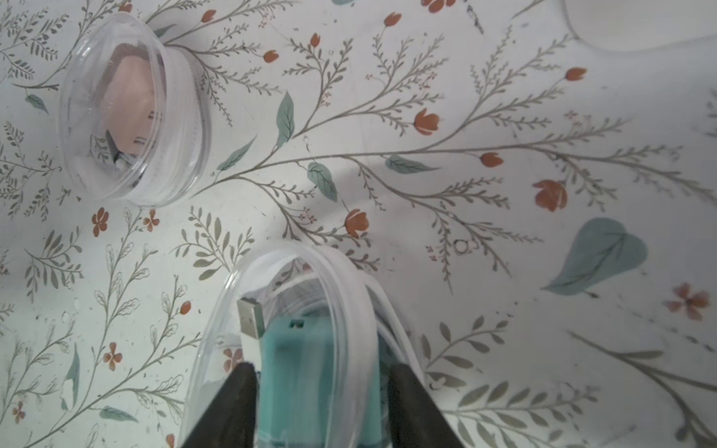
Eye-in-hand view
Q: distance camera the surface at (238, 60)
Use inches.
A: Approx. 7 inches
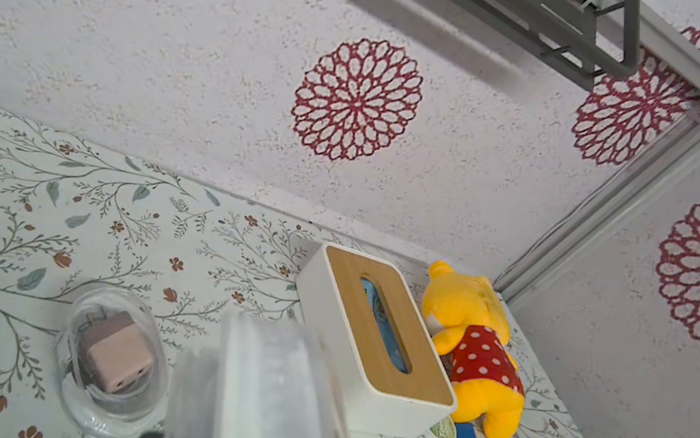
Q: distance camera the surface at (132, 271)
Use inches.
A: Approx. 18 inches
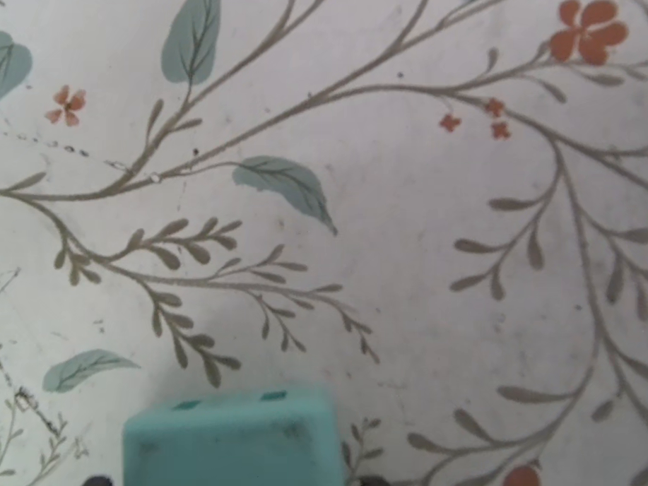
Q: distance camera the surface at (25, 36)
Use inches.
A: Approx. 5 inches
